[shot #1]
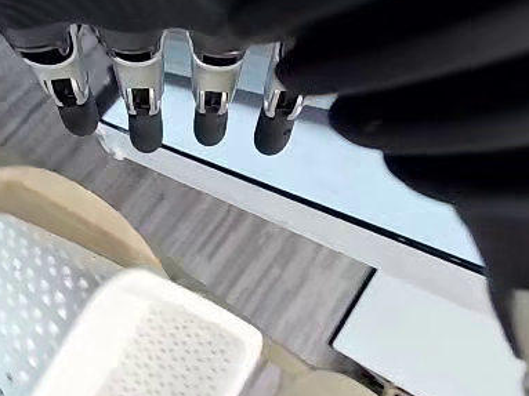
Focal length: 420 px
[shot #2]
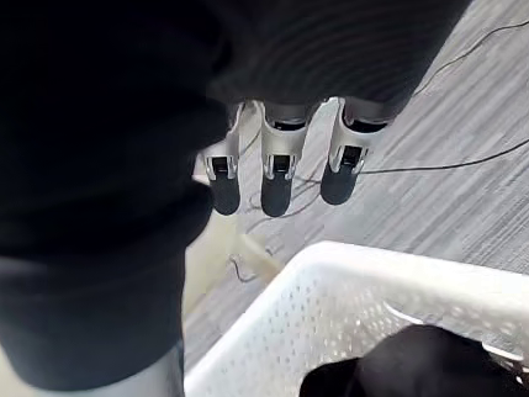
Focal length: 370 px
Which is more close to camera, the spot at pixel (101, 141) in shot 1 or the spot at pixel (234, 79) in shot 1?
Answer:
The spot at pixel (234, 79) in shot 1
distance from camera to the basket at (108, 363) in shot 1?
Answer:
Approximately 0.434 m
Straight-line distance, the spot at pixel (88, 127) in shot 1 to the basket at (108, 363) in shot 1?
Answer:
Approximately 0.351 m
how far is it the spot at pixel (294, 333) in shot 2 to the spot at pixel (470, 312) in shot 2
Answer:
Approximately 0.142 m
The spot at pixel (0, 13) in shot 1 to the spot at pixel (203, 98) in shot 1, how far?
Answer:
Approximately 0.083 m
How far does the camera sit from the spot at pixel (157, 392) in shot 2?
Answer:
Approximately 0.061 m
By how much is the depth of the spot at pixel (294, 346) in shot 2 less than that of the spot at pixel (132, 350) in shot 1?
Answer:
0.147 m
